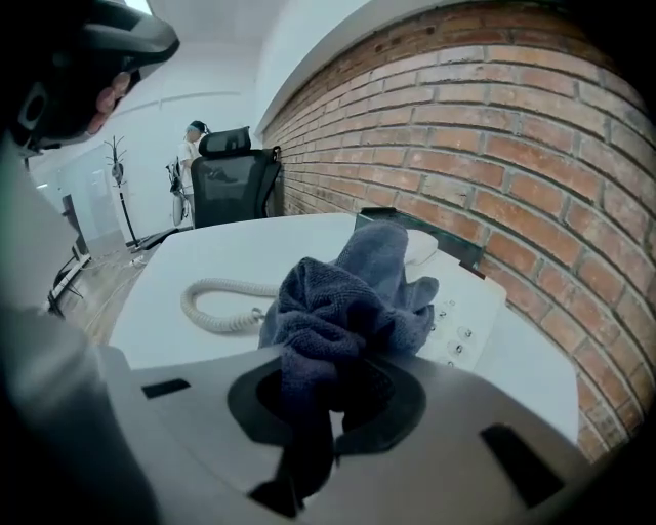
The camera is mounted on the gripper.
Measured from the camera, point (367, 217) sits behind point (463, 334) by 209 millimeters.
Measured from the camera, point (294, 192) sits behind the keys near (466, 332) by 973 millimeters.
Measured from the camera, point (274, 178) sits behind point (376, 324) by 1120 millimeters.
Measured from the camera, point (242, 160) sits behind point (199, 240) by 409 millimeters.
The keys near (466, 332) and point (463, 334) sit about 4 millimeters from each other.
